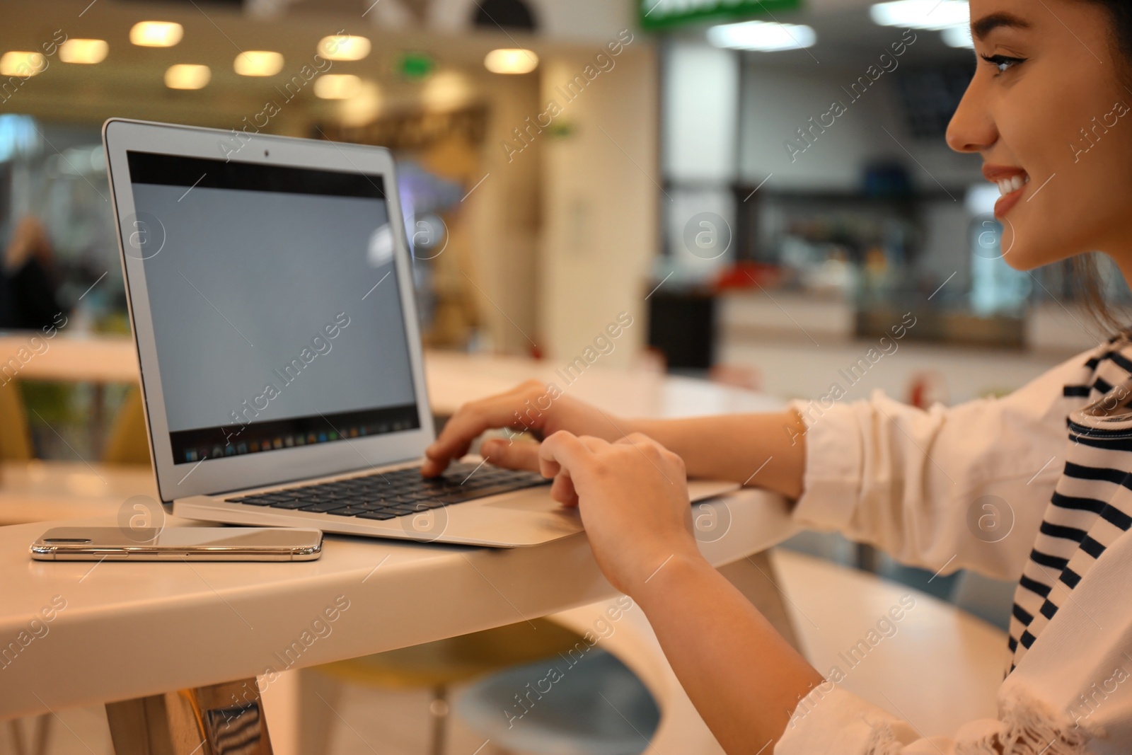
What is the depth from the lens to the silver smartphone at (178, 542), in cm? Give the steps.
Edge pixels: (31, 544), (321, 544)
Actual span across the line of sight ≈ 18.5 cm
Apparent span = 321 - 31 = 290 px
Focal length ≈ 960 px
Depth = focal length * actual span / apparent span = 960 * 18.5 / 290 = 61.2 cm
